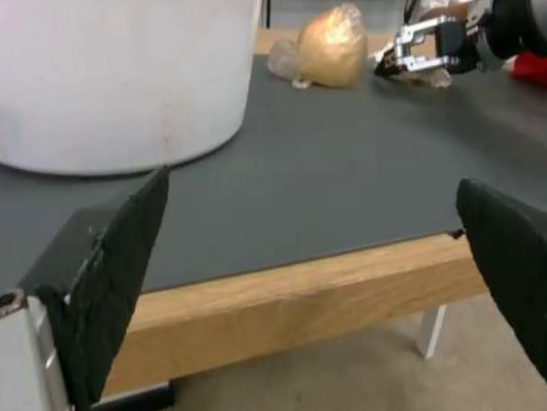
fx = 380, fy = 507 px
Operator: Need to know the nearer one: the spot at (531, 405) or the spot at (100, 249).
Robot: the spot at (100, 249)
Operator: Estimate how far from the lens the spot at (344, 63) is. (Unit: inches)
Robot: Approximately 15.8 in.
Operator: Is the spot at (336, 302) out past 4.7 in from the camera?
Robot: yes
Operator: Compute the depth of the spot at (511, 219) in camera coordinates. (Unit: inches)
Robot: Depth: 3.8 in.
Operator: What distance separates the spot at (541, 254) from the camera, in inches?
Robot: The camera is 3.4 in from the spot at (541, 254).
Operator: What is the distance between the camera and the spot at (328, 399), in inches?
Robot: 44.2 in.
